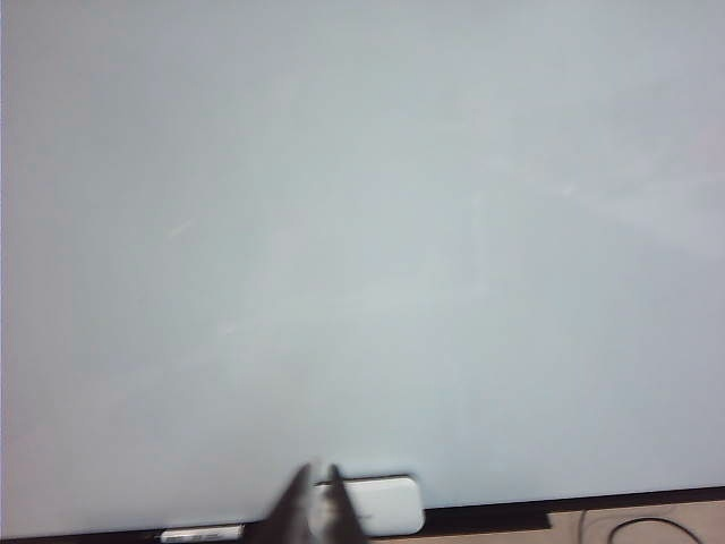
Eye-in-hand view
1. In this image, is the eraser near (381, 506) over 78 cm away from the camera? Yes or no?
No.
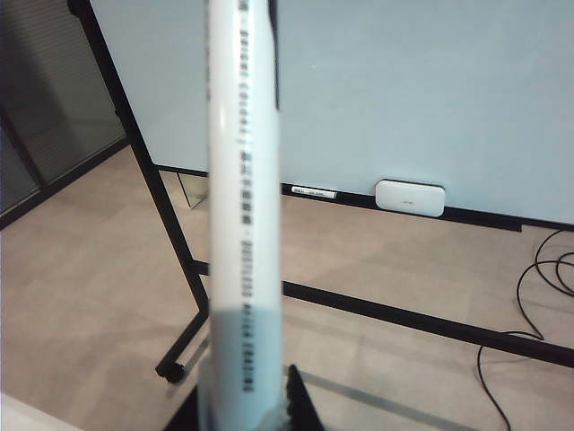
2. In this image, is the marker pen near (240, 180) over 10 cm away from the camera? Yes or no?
No.
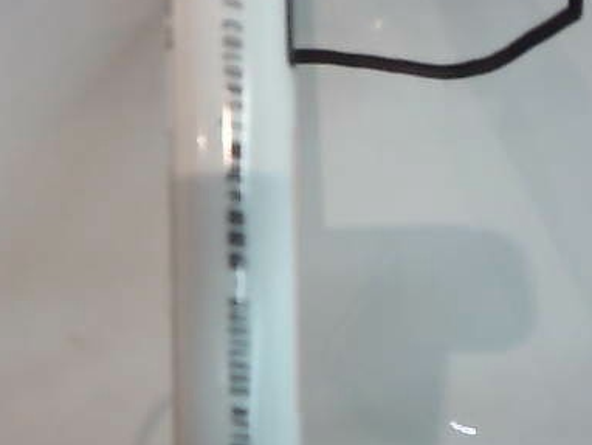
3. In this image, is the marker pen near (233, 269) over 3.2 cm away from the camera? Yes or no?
Yes.
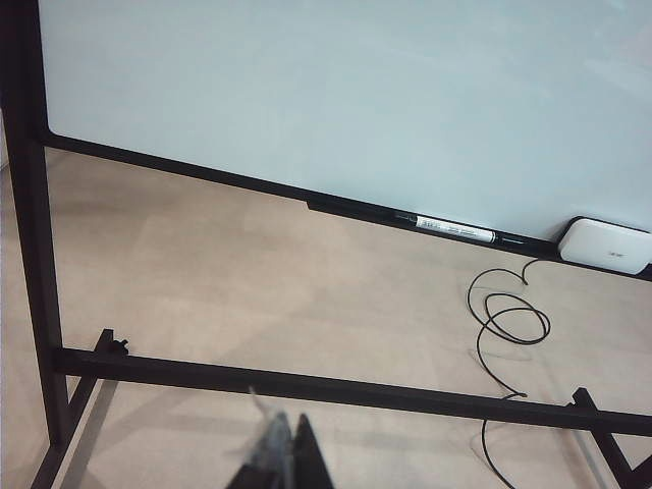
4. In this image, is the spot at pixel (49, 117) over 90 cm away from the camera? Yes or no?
No.
